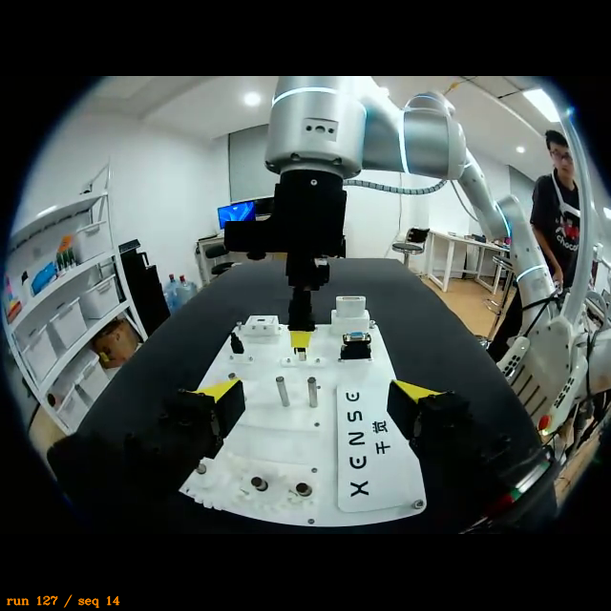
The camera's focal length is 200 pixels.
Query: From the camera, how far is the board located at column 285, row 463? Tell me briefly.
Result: About 0.14 metres.
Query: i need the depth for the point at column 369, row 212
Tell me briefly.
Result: It's about 2.74 metres away.
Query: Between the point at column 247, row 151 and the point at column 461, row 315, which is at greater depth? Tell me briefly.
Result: It's the point at column 247, row 151.
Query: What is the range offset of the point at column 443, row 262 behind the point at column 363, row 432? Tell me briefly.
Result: By about 2.44 metres.
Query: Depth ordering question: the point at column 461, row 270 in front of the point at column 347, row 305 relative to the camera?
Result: no
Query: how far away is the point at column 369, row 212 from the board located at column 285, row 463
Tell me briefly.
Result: About 3.17 metres.
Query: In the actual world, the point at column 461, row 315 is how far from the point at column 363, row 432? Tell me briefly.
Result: About 2.27 metres, straight-line.
